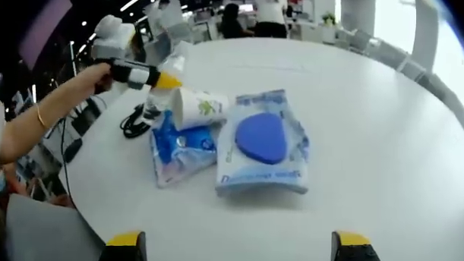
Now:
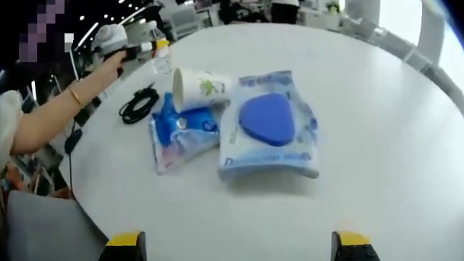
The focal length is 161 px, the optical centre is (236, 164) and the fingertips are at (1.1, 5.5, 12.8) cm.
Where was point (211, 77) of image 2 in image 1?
[209, 97]
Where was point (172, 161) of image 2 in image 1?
[172, 176]
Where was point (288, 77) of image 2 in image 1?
[282, 96]
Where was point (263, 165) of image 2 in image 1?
[256, 183]
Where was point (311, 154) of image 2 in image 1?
[301, 171]
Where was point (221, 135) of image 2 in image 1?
[218, 153]
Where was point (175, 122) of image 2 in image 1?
[175, 140]
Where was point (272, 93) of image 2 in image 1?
[266, 112]
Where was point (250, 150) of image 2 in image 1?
[245, 168]
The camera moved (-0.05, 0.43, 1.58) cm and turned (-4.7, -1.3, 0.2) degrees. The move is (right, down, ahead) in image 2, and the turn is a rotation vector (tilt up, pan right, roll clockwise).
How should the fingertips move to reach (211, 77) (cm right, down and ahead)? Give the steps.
Same point in image 1: (209, 97)
Lens distortion: too large to triangulate
Depth ≈ 21.0 cm
Right of the camera ≈ -3.7 cm
Down from the camera ≈ -12.7 cm
Offset = (right, down, depth) - fingertips = (-3.7, -12.7, 21.0) - (1.1, 5.5, 12.8) = (-4.8, -18.2, 8.2) cm
Between the fingers? no
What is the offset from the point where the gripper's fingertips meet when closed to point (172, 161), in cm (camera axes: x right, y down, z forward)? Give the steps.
Same point in image 1: (172, 176)
Lens distortion: small
Corrected for the turn = (172, 176) rotated by (4.7, 1.3, -0.2) degrees = (176, 163)
Shift in x = 176 - 172 = 4 px, too small to triangulate
Depth ≈ 20.3 cm
Right of the camera ≈ -8.7 cm
Down from the camera ≈ -0.4 cm
Offset = (right, down, depth) - fingertips = (-8.7, -0.4, 20.3) - (1.1, 5.5, 12.8) = (-9.8, -5.9, 7.5) cm
Between the fingers? no
